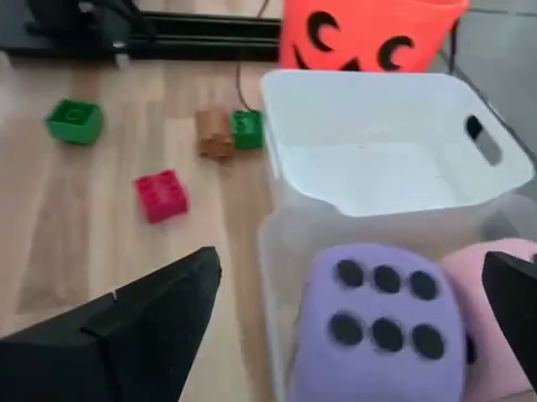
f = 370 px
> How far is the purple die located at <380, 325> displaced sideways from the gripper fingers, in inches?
right: 0.7 in
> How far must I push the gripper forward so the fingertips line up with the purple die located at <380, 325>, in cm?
about 4.3 cm
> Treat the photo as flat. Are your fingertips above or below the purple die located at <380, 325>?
above
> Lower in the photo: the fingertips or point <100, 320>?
point <100, 320>
